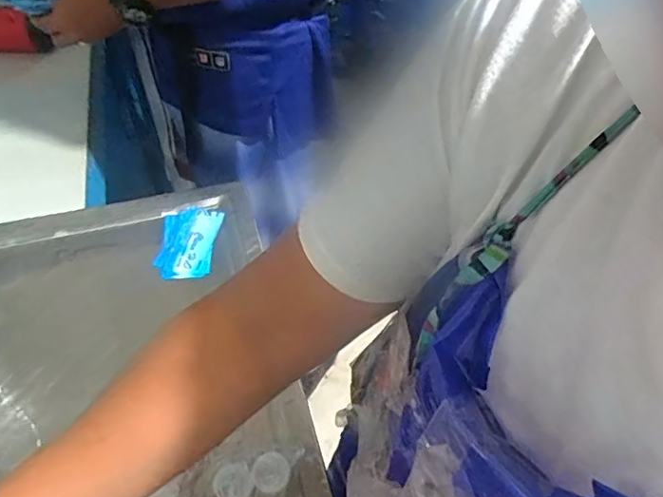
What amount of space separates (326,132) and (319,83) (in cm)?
8.7

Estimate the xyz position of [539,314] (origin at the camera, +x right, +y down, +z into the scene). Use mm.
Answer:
(80, 25, 205)

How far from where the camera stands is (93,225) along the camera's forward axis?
664 mm

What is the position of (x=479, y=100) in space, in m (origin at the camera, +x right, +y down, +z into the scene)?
(0.061, -0.061, 0.225)

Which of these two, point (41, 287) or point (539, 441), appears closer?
point (539, 441)

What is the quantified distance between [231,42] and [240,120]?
0.384 ft

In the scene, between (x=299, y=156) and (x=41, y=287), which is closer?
(x=41, y=287)

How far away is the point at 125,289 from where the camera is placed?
606 mm

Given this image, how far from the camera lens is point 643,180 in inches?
6.81

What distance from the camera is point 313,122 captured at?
898 mm

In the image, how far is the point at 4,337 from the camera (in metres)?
0.555

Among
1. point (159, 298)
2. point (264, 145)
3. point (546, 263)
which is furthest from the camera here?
point (264, 145)

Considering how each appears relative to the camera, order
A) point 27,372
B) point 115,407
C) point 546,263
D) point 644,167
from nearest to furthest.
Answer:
point 644,167, point 546,263, point 115,407, point 27,372

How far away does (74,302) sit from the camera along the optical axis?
1.955 ft

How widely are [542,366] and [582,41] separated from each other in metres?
0.123

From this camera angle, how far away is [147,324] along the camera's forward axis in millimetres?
583

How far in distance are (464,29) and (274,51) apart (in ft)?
1.916

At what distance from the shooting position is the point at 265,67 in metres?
0.787

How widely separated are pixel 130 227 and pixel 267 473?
0.353 metres

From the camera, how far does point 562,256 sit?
199mm

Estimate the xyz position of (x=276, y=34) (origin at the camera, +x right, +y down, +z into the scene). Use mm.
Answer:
(-75, -296, 765)

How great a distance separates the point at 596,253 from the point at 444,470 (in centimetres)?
9.7

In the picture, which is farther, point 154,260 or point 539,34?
point 154,260
